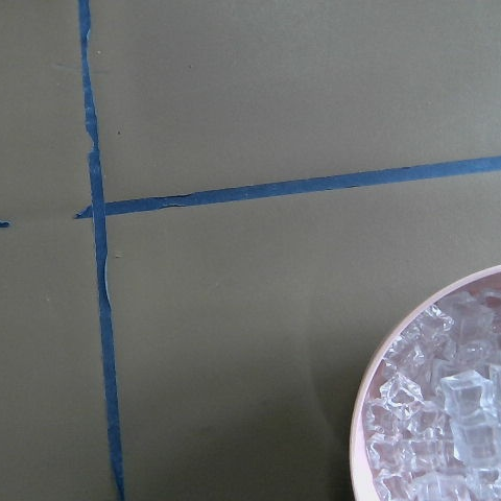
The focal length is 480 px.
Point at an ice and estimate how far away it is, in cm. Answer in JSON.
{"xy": [467, 390], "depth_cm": 28.7}
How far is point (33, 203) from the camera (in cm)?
38.2
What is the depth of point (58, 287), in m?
0.376
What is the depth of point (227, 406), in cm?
35.7
